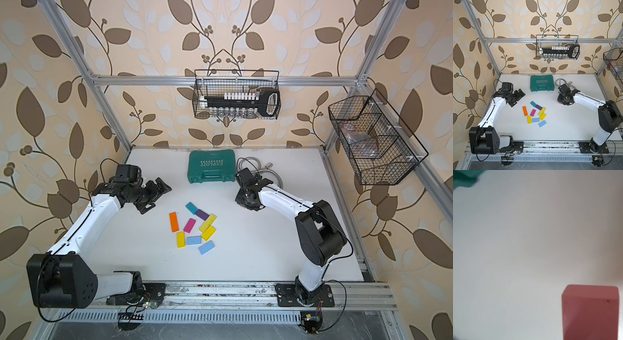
So how far is the surface at 490,338 from the pink block at 590,317? Between the surface at 490,338 and the pink block at 590,317, the distance is 182 millimeters.
Report the depth value at the surface at 474,239. The depth at the surface at 474,239 is 218 millimeters.
Is the pink block at 590,317 less than 34 millimeters out from the lens? no
